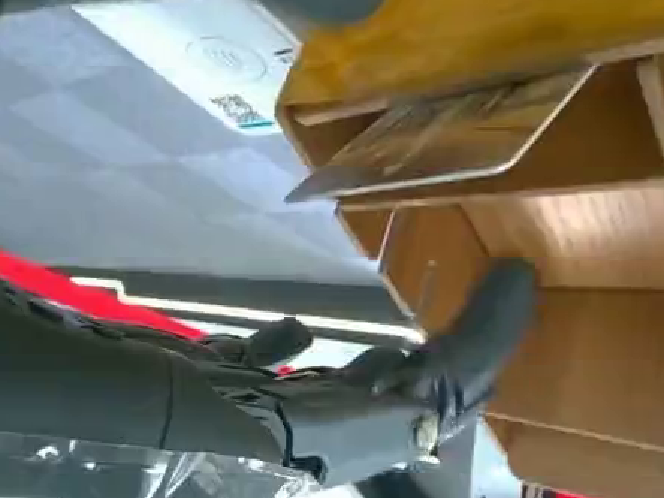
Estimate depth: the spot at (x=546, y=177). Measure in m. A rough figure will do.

0.15 m

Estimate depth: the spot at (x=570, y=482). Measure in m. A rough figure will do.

0.24 m

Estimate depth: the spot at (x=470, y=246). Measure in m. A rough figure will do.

0.24 m

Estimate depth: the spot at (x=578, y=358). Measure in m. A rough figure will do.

0.22 m

